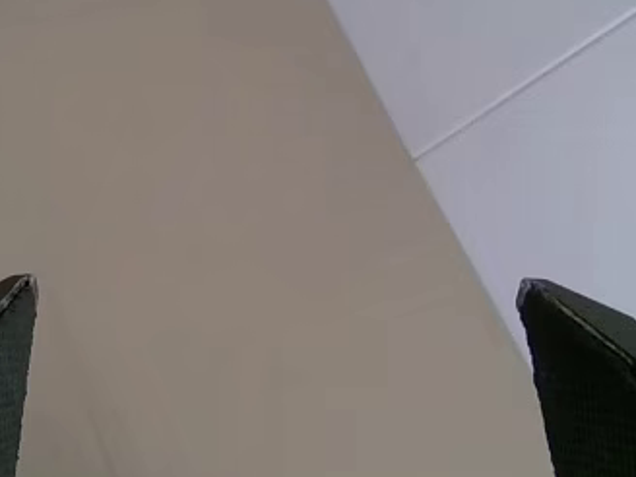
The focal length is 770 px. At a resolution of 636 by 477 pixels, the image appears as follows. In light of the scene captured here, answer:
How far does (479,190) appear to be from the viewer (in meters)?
0.624

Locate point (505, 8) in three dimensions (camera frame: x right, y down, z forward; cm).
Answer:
(14.0, -17.5, 59.7)

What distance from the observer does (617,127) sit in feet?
1.863

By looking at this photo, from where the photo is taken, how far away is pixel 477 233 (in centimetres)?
62.7

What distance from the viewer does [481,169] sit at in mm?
621

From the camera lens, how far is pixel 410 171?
2.237 feet

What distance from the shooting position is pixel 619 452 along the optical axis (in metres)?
0.086

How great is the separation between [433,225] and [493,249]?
58 millimetres

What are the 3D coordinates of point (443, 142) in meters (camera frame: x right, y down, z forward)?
(0.098, -0.078, 0.633)

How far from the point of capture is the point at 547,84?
1.930 ft

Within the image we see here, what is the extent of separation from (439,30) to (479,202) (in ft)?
0.465

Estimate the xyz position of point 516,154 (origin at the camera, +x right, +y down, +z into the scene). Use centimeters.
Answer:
(14.8, -6.5, 60.7)

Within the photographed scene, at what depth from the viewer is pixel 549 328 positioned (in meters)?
0.103

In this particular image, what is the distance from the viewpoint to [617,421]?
8.6cm
